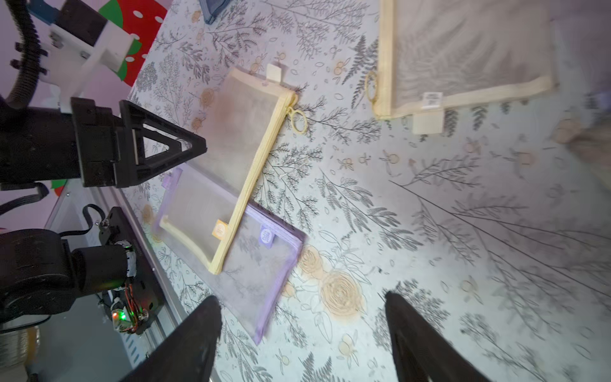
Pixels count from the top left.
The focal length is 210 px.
how far forward must the claw go to be level with the lilac pouch near (247, 287)
(in centimeters) Reply in plain English.

The lilac pouch near (247, 287) is 11.2 centimeters ahead.

How much left-right adjustment before the fingers are lined up with the lilac pouch near (247, 287), in centimeters? Reply in plain English.

Around 6.5 centimeters left.

